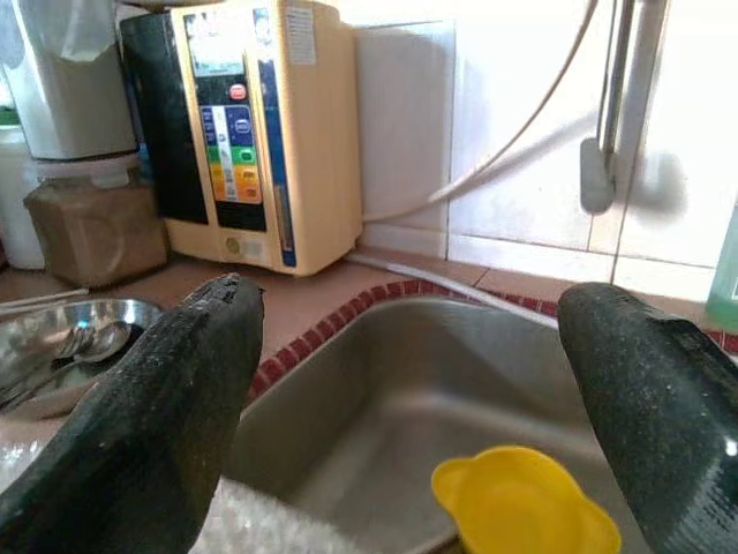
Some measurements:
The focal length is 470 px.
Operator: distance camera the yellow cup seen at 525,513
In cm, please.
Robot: It's roughly 40.3 centimetres from the lens.
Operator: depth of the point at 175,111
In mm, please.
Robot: The camera is 501 millimetres from the point at 175,111.
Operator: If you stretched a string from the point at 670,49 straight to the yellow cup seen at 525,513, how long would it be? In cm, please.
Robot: roughly 43.4 centimetres
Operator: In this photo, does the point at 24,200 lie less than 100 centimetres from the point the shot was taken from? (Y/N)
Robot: Y
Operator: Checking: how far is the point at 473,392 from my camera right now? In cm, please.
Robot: I'd estimate 52.9 centimetres.
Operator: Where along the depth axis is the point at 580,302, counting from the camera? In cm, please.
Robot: I'd estimate 9.3 centimetres.
